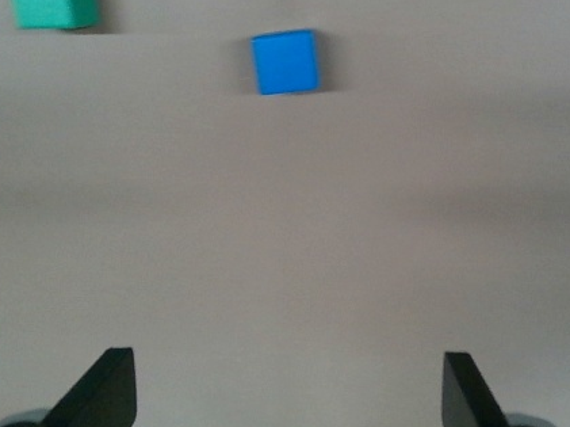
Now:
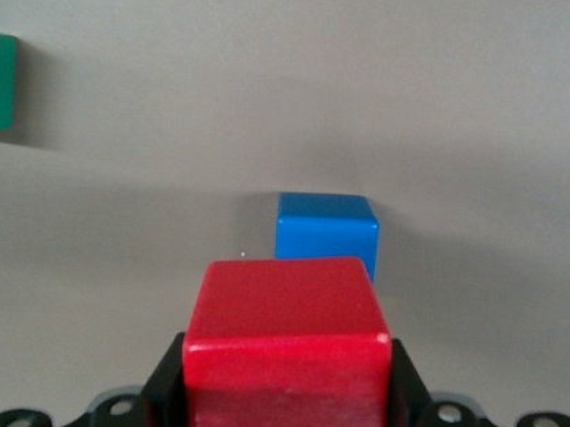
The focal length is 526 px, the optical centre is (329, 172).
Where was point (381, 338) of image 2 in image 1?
moved
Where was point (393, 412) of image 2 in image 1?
on the gripper
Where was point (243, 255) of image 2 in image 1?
[245, 80]
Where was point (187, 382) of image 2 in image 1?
on the gripper
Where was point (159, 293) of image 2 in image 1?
[200, 113]
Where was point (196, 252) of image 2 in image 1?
[218, 83]
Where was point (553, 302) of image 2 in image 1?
[450, 81]
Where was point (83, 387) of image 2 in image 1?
[168, 180]
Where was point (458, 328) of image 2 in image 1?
[390, 108]
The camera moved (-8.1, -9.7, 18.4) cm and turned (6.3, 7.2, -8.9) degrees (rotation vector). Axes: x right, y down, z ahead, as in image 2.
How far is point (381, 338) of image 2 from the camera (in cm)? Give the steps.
Same point in image 1: it moved, so can't triangulate
Estimated depth ≈ 12.8 cm
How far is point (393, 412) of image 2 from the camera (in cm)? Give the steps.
Same point in image 1: it moves with the camera, so can't triangulate
Estimated depth ≈ 13.4 cm
